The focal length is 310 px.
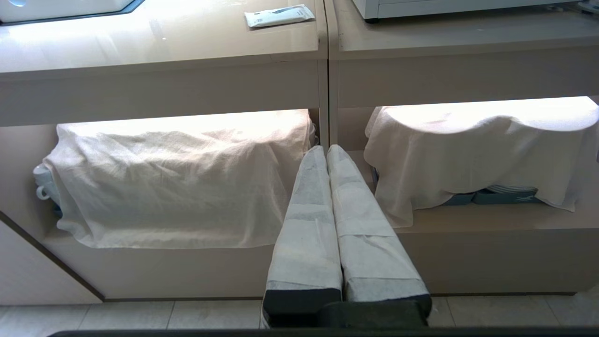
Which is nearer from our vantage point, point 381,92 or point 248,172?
point 381,92

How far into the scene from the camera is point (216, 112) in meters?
0.54

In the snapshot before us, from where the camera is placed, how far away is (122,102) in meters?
0.52

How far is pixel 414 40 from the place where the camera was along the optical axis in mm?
467

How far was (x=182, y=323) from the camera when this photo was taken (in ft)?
3.44

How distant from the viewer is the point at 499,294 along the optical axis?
1.04m

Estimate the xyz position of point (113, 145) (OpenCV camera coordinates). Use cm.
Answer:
(-51.2, -7.0, 83.1)

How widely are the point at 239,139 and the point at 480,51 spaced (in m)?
0.55

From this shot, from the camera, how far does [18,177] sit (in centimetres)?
78.4

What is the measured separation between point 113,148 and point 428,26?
812 mm

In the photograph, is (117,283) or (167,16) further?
(117,283)

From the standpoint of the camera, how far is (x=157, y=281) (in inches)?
39.25

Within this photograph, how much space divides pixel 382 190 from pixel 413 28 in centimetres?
44.2

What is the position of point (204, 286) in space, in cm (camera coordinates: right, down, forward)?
(-32.1, 38.3, 101.2)

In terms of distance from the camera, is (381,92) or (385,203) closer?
(381,92)

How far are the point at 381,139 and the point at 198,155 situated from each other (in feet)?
1.55

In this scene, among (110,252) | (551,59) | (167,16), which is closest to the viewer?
(551,59)

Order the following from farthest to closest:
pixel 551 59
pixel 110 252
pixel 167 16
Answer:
pixel 110 252
pixel 167 16
pixel 551 59

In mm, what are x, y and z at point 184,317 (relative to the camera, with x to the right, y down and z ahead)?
(-409, 515, 1067)

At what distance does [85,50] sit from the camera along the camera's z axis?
1.757 feet

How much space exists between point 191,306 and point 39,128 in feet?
2.42

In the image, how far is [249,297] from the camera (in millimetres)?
1068

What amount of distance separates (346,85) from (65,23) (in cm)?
65.1
